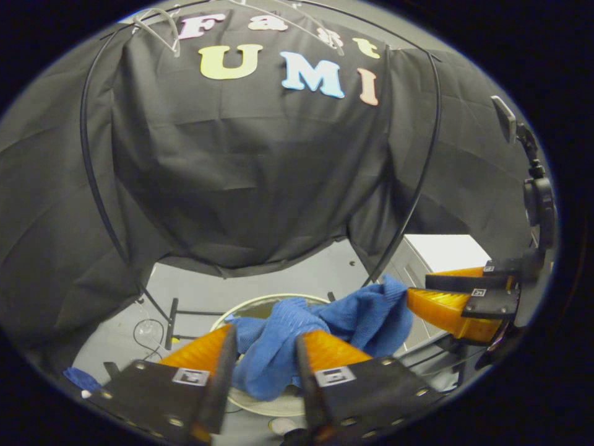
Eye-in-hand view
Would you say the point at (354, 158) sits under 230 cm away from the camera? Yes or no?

Yes.

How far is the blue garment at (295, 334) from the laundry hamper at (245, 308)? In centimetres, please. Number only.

48.0

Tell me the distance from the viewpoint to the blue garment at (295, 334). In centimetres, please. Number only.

12.0

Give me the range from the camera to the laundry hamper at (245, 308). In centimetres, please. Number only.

53.0

